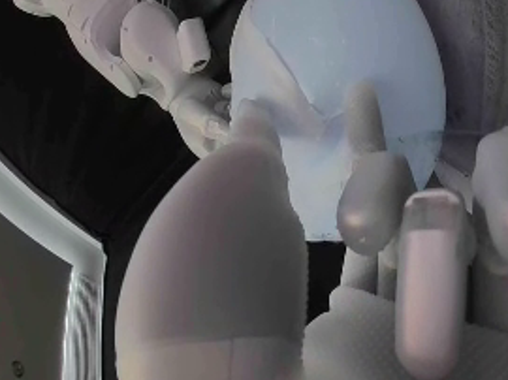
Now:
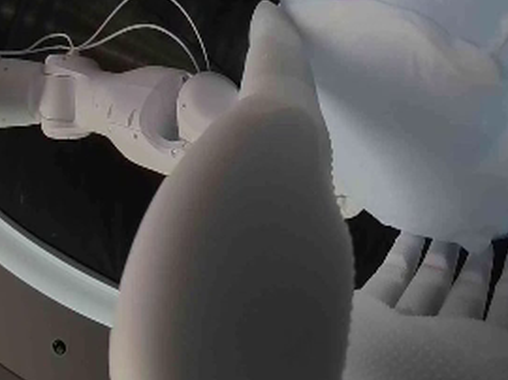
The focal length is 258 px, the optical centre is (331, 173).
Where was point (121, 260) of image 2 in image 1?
[39, 153]
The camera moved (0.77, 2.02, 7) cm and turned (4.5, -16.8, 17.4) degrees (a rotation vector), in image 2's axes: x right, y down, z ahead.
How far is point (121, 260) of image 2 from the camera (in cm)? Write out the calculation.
Same point in image 1: (39, 153)
Lens distortion: too large to triangulate
Estimated depth ≈ 119.4 cm
